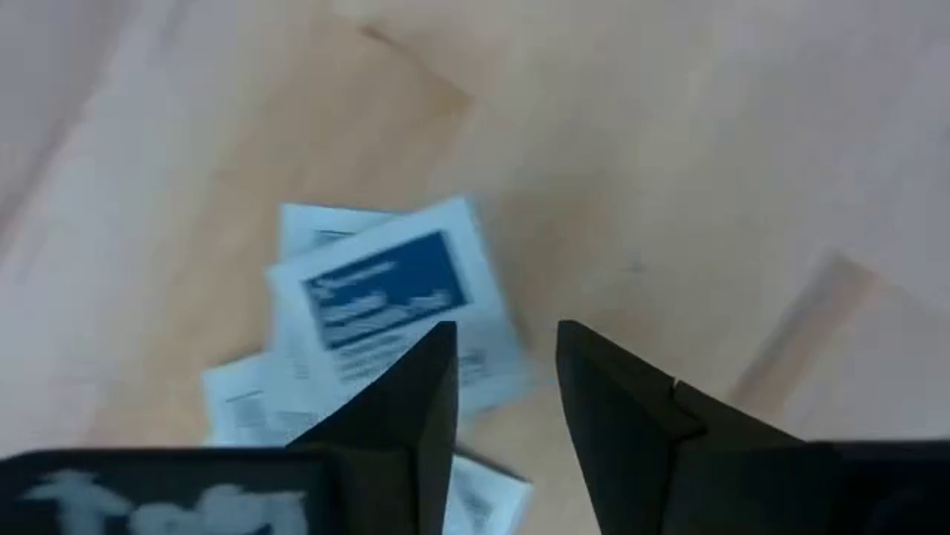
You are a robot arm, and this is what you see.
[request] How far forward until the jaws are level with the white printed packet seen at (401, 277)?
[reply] 1.3 centimeters
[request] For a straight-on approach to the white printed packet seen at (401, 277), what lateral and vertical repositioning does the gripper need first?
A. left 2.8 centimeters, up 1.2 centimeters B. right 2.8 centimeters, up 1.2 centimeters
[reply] A
